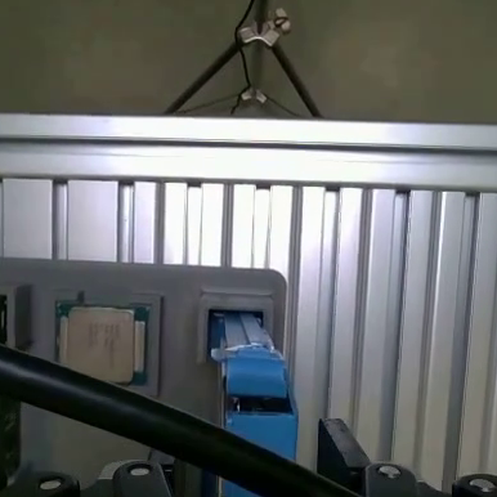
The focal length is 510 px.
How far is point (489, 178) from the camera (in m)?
0.29
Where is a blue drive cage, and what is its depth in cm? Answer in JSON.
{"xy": [259, 404], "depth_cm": 14.4}
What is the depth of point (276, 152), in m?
0.29
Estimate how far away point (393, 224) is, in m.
0.30
